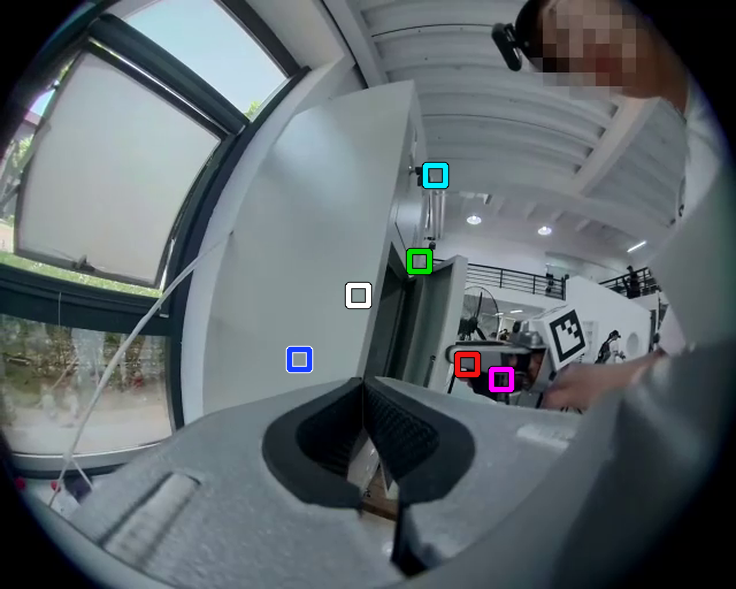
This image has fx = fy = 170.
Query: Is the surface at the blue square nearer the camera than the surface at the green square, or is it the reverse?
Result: Going with the surface at the blue square.
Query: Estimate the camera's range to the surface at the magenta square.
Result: Approximately 20 cm.
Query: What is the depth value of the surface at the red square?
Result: Around 19 cm.
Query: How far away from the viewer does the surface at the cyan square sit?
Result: 150 cm or so.
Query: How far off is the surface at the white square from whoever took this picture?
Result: Its depth is about 22 cm.
